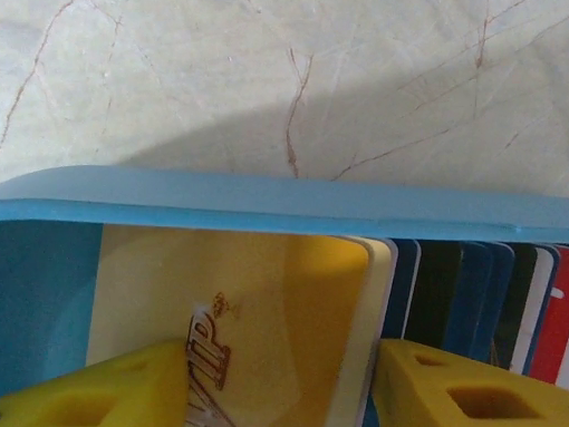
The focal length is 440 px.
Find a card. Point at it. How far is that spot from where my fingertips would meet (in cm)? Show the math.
Where the fingertips would meet: at (282, 366), depth ≈ 9.3 cm
Card: at (276, 313), depth ≈ 8.3 cm
Ahead = object depth − fingertip depth = 8.3 − 9.3 = -1.0 cm
Right of the fingertips ≈ -0.1 cm
Down from the fingertips ≈ -1.4 cm
Straight-line distance = √(ahead² + right² + down²) = √((-1.0)² + (-0.1)² + (-1.4)²) = 1.7 cm
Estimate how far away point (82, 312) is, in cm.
9.9
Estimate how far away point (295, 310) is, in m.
0.082
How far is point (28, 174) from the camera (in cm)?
8.9
